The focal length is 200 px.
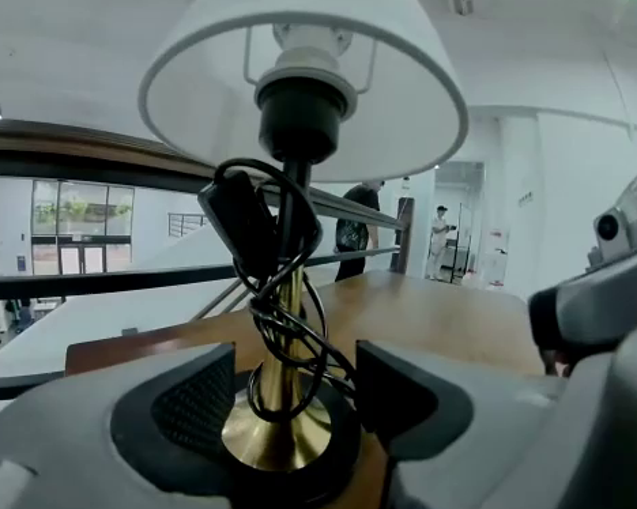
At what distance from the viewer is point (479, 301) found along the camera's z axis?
1.800 feet

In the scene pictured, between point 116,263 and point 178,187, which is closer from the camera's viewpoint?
point 178,187

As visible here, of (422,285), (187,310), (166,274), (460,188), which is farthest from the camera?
(460,188)

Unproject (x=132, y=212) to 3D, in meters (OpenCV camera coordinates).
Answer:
(-5.270, -1.138, 4.482)

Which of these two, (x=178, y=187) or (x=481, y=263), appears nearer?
(x=178, y=187)

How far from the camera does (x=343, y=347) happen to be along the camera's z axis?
296mm

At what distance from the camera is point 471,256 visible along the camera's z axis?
3.790m

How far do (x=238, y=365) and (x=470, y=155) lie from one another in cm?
429.1

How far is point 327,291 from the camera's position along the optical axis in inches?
22.41

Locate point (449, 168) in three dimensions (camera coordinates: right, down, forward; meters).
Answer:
(2.708, -1.734, 3.630)

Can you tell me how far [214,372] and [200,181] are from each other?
38.4 cm

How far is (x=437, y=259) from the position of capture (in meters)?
3.891

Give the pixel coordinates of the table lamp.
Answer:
[304, 117]

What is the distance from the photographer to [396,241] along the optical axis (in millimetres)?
1885

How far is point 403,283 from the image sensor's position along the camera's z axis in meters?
0.733

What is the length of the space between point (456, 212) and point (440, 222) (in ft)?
1.755

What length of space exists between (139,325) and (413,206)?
290.4 centimetres

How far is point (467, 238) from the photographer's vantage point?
380.7 centimetres

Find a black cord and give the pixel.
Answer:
[282,320]
